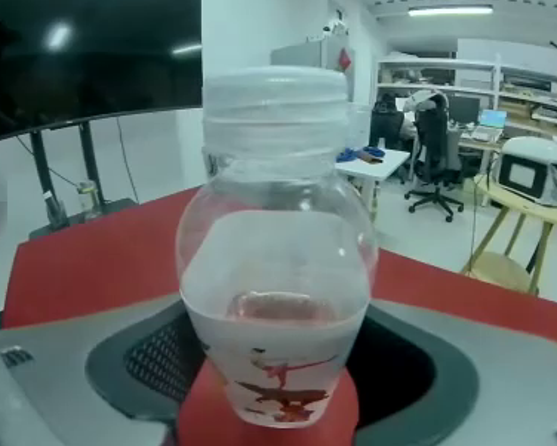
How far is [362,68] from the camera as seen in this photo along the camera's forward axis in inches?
111.43

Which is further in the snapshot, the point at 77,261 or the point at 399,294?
the point at 77,261

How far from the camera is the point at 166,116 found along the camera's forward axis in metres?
1.201

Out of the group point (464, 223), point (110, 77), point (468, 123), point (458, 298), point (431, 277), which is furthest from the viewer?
point (468, 123)

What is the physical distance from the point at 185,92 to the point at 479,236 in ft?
8.209

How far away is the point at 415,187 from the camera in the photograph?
2633 millimetres

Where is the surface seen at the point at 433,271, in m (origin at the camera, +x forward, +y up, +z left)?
(0.355, -0.095, -0.273)

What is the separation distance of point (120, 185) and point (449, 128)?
2.652m

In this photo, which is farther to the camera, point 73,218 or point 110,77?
point 73,218

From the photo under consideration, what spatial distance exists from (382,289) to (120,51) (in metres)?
1.100

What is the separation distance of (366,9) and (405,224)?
349.8cm

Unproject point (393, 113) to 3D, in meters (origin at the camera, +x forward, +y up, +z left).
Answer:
(2.312, 1.286, -1.399)

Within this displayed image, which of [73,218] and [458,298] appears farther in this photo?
[73,218]

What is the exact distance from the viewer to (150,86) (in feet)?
2.454

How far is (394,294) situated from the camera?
32.7 centimetres

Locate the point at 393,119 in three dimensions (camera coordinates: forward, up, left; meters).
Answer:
(2.329, 1.214, -1.397)

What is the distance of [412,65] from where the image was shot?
9.570ft

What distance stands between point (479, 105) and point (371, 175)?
302.5 centimetres

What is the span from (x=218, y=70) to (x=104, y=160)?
96.4cm

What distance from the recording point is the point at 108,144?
1013 mm

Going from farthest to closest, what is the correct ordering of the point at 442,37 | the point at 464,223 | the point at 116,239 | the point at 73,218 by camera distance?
the point at 442,37, the point at 464,223, the point at 73,218, the point at 116,239

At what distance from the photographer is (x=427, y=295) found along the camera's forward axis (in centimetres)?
31.4

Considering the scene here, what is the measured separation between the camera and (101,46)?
1.745 feet
